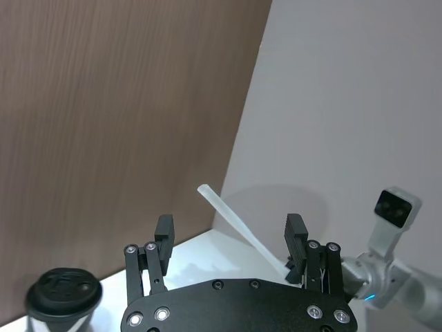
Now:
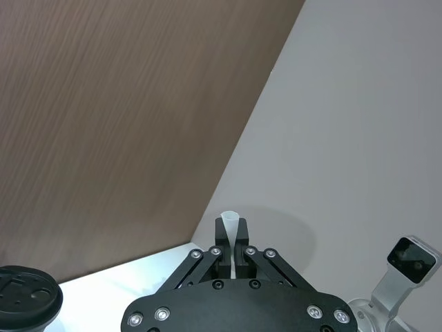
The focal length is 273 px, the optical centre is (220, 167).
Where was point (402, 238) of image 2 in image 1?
[383, 191]
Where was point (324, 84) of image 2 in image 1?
[310, 57]
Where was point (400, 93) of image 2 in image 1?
[384, 51]
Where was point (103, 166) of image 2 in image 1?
[115, 174]
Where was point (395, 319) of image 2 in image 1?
[394, 262]
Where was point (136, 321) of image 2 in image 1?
on the gripper
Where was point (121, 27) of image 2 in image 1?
[105, 51]
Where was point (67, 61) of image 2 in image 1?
[66, 92]
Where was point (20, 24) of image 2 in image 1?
[23, 72]
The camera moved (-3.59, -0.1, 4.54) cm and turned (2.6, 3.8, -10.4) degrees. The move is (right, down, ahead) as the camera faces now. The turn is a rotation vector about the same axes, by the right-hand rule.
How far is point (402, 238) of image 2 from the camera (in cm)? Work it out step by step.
Match in image 1: (383, 191)
Lens distortion: small
Without the rotation = (383, 191) rotated by (-2.6, -3.8, 10.4) degrees = (353, 229)
Disparity in x = 353 - 402 = -49 px
Pixels from centre = 353 - 220 = 133 px
Depth = (focal length * move right - pixels from centre * move ahead) / disparity = (273 * (-3.59) - 133 * 4.54) / (-49) = (-980.07 - 603.82) / (-49) = -1583.89 / (-49) = 32.3 cm
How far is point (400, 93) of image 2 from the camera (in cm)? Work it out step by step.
Match in image 1: (384, 51)
Lens distortion: small
Without the rotation = (384, 51) rotated by (-2.6, -3.8, 10.4) degrees = (374, 97)
Disparity in x = 374 - 400 = -26 px
Pixels from centre = 374 - 220 = 154 px
Depth = (focal length * move right - pixels from centre * move ahead) / disparity = (273 * (-3.59) - 154 * 4.54) / (-26) = (-980.07 - 699.16) / (-26) = -1679.23 / (-26) = 64.6 cm
